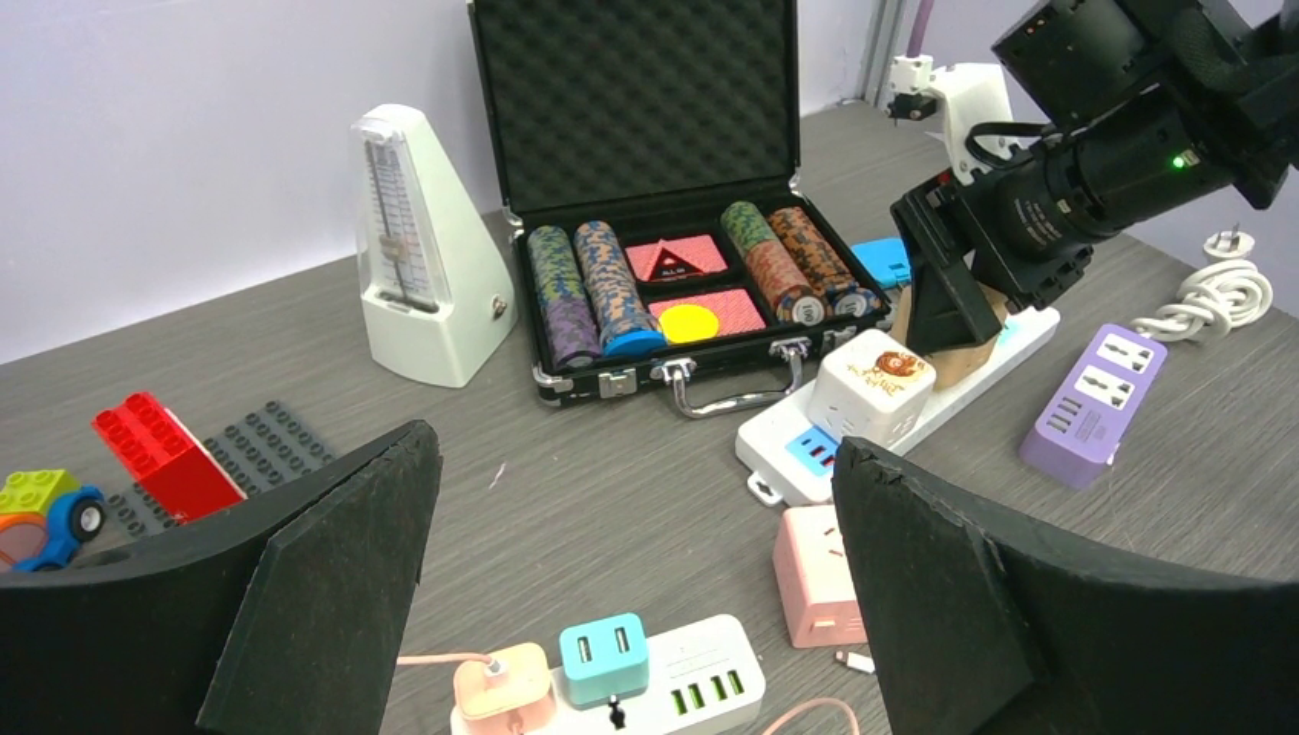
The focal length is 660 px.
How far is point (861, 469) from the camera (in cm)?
13.0
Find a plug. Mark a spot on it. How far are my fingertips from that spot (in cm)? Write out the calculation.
Where the fingertips would meet: at (635, 451), depth ≈ 14.9 cm
Plug: at (602, 643), depth ≈ 31.1 cm
Forward = object depth − fingertip depth = 31.1 − 14.9 = 16.2 cm
Right of the fingertips ≈ -1.9 cm
Down from the fingertips ≈ 11.1 cm
Straight-line distance = √(forward² + right² + down²) = √(16.2² + (-1.9)² + 11.1²) = 19.7 cm
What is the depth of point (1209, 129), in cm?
28.2
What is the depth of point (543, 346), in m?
0.525
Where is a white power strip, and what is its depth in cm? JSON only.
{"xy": [791, 475], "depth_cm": 43.5}
